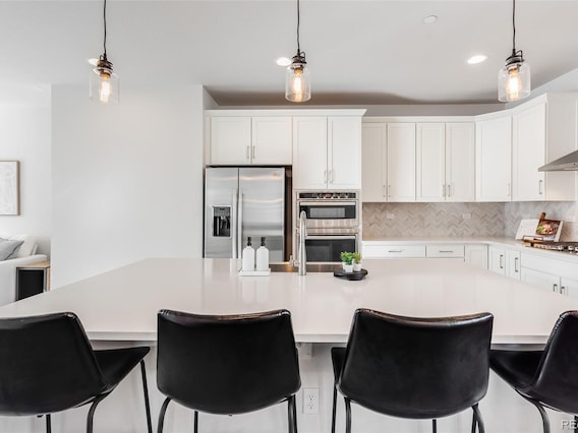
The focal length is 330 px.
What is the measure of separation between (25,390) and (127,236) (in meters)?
2.87

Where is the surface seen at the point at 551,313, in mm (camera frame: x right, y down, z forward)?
(965, 358, 1178)

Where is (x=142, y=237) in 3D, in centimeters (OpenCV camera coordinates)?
(-159, 23, 368)

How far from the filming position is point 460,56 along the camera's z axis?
9.28 ft

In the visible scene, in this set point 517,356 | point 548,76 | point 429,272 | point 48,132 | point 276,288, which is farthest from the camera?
point 48,132

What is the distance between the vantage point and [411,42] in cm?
259

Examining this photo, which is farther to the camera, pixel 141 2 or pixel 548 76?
pixel 548 76

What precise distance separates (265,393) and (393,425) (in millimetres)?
708

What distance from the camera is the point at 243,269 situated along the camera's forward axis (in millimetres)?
1955

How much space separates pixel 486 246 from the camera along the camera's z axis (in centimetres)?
359

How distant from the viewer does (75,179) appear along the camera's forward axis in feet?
12.1

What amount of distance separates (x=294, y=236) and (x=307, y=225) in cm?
19

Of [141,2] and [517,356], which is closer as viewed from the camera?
[517,356]

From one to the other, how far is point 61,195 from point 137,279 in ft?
8.35

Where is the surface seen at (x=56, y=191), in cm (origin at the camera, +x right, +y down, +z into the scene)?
(-253, -27, 369)

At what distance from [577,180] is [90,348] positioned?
405 centimetres

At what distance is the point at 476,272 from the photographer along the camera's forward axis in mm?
1909

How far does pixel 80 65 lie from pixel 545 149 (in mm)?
4508

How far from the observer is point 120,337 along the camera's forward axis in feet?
3.63

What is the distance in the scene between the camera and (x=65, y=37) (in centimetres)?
263

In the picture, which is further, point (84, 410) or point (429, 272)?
point (429, 272)

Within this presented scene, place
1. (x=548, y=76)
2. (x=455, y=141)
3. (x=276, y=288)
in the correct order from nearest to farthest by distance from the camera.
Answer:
(x=276, y=288), (x=548, y=76), (x=455, y=141)

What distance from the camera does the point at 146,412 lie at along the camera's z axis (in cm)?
136
